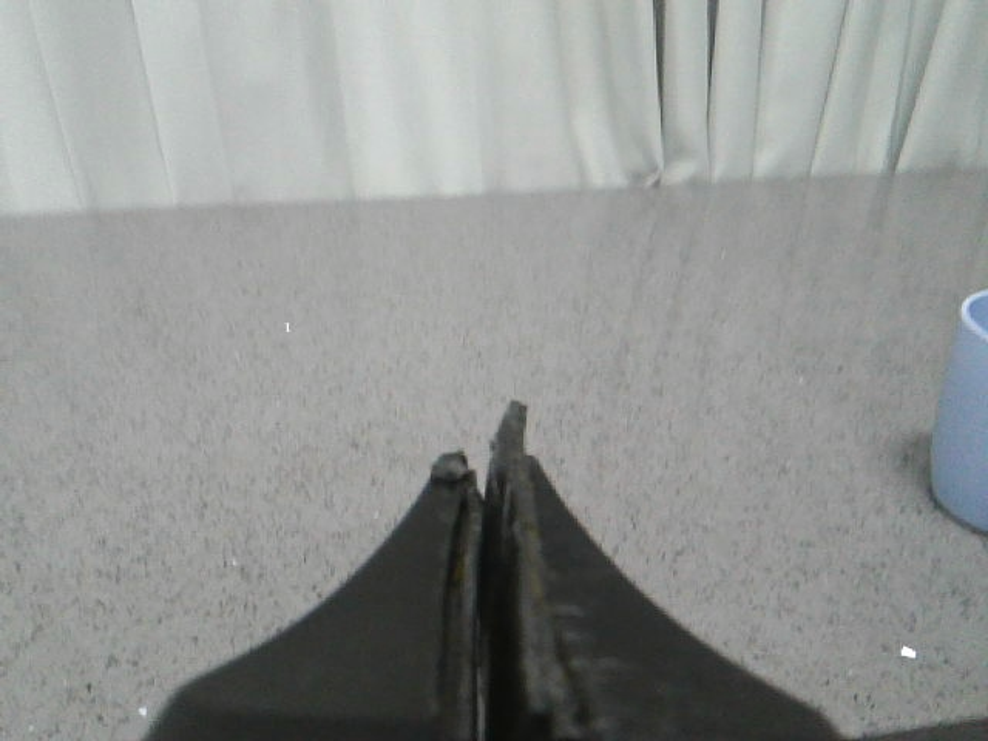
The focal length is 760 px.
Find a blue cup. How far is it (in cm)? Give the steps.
Pixel: (959, 454)
Edge pixels: (959, 321), (959, 519)
Size in the image = 519 − 321 = 198 px
Physical size ≈ 10.3 cm
Distance from the camera = focal length × physical size / size in the image = 760 × 10.3 / 198 = 39.5 cm
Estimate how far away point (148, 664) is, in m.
0.320
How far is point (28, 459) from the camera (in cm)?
44.0
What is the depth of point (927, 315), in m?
0.583
